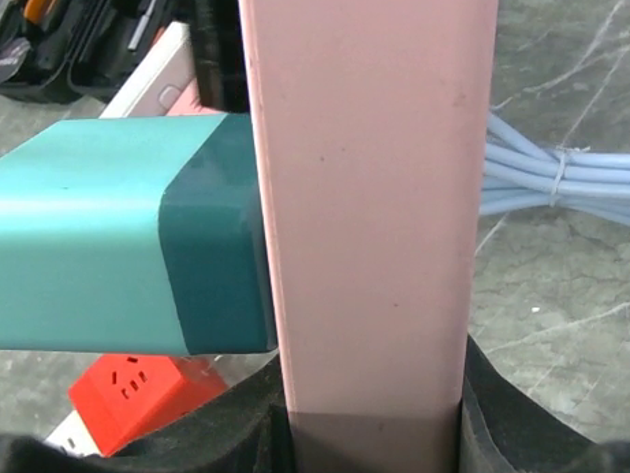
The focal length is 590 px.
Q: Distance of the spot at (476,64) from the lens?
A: Approximately 6.3 cm.
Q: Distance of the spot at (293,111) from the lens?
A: Approximately 6.7 cm.
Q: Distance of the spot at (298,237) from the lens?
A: Approximately 7.5 cm.
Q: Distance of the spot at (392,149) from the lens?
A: Approximately 6.8 cm.
